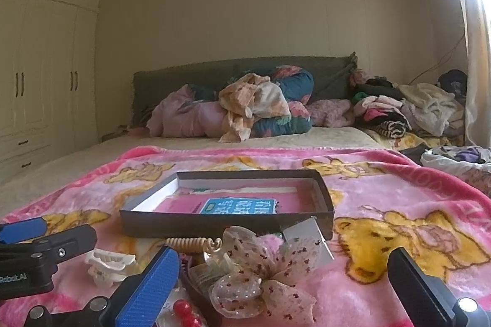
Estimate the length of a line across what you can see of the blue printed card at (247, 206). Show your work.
Physical size ≈ 12.6 cm
Edges: (203, 206), (275, 206)
Apparent size = 275 - 203 = 72 px
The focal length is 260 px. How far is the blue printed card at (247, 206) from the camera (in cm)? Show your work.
Distance from the camera = focal length × physical size / apparent size = 260 × 12.6 / 72 = 45.5 cm
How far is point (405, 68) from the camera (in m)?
2.18
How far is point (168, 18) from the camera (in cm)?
212.8
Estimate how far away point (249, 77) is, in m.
1.47
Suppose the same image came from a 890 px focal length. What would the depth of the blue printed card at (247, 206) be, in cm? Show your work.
Distance from the camera = focal length × physical size / apparent size = 890 × 12.6 / 72 = 155.8 cm
